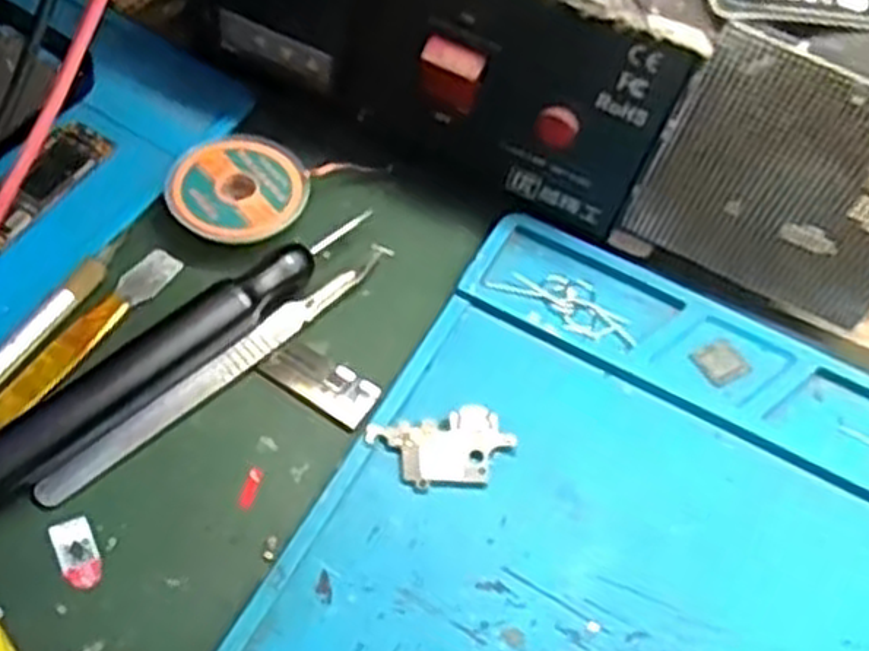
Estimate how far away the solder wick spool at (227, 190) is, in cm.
33.1
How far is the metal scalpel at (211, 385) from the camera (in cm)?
30.3
